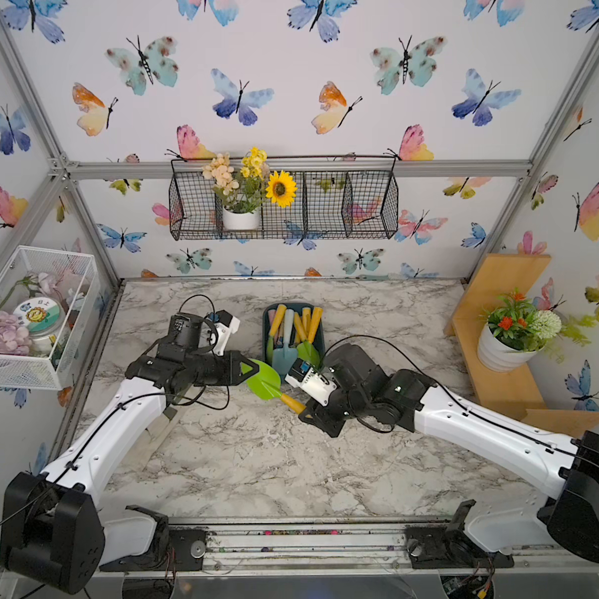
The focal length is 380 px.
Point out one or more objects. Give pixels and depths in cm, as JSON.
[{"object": "red flower plant white pot", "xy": [511, 335], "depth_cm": 83.2}, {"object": "white wire mesh basket", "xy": [32, 326], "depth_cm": 65.3}, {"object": "sunflower bouquet white pot", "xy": [243, 185], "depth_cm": 87.9}, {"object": "wooden zigzag shelf", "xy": [480, 278], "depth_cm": 92.1}, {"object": "round green tin", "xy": [41, 316], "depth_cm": 66.7}, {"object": "pink artificial flowers", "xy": [2, 333], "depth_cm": 60.8}]
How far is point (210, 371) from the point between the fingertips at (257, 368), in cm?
13.4
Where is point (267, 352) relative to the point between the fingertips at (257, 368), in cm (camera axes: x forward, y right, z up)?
19.0, 1.8, 1.6
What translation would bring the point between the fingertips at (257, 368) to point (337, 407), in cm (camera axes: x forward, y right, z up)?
-12.9, 14.8, -5.1
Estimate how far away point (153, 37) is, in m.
0.761
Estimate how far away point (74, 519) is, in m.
0.391
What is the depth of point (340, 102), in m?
0.859
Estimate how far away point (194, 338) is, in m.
0.657
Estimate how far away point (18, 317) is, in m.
0.653
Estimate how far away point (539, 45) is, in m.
0.769
